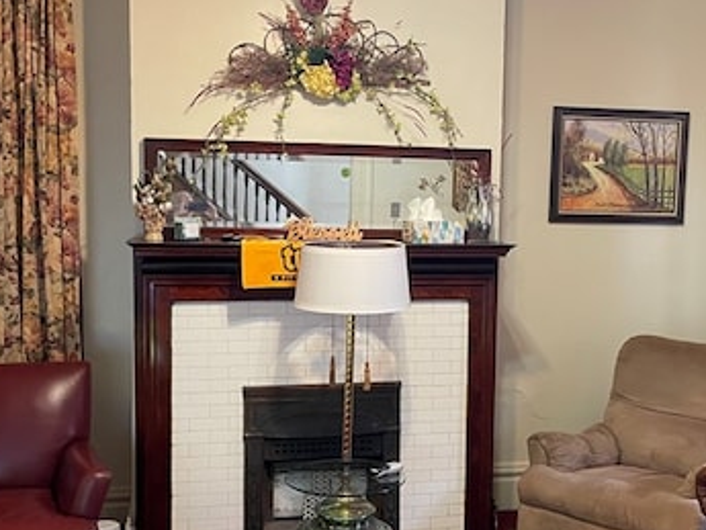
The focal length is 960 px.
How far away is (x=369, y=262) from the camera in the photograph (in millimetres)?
3182

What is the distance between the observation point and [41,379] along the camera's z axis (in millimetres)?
3560

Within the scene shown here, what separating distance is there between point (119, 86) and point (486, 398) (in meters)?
1.96

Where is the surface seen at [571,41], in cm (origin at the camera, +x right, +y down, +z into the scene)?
(101, -102, 437)

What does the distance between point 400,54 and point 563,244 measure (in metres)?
1.28

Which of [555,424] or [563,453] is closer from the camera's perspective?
[563,453]

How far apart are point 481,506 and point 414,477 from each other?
0.30 meters

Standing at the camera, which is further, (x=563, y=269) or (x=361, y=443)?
(x=563, y=269)

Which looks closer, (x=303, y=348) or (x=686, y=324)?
(x=303, y=348)

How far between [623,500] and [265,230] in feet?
5.46

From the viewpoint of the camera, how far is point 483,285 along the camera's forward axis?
12.2 feet

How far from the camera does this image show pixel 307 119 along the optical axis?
3.73 m

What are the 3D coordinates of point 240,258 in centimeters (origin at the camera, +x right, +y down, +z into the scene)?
(-40, -2, 353)

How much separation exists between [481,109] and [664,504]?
5.46ft

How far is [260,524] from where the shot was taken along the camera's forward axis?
11.9ft

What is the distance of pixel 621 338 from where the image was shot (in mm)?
4520

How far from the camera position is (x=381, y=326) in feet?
12.2

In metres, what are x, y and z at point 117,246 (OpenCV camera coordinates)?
(-0.98, -0.08, 4.13)

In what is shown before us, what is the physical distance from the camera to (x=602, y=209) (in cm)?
443

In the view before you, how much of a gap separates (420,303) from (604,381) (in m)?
1.32

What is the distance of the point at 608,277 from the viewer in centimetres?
447
